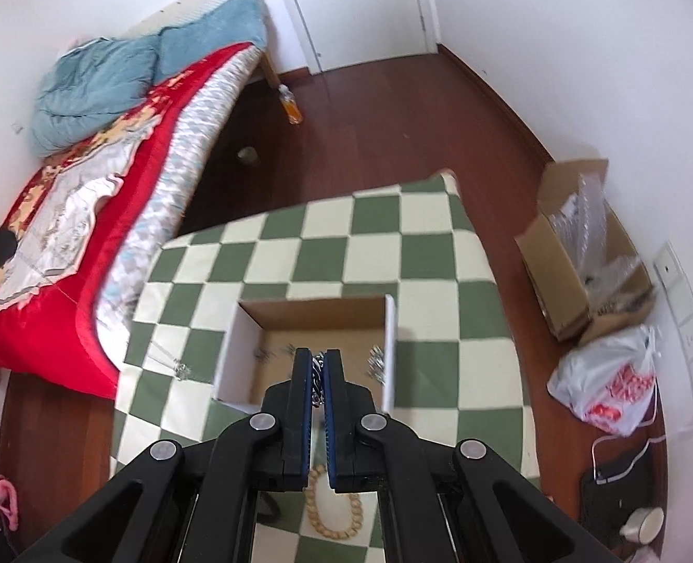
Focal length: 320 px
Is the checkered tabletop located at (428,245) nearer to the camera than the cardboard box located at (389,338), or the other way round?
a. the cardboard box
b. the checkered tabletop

a

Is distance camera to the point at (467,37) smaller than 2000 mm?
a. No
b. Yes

b

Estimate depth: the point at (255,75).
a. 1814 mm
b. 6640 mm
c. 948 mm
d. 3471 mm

a

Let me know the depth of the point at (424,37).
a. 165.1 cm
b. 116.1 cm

a

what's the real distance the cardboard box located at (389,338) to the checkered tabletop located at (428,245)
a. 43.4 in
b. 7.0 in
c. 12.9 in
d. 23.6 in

b

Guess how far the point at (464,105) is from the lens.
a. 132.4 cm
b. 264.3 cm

a

